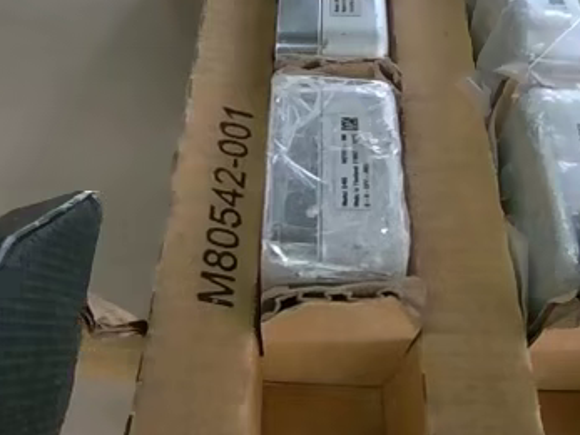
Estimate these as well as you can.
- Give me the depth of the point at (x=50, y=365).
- 8.1 centimeters
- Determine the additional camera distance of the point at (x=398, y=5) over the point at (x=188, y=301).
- 4.3 centimeters
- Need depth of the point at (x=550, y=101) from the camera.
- 12.8 centimeters
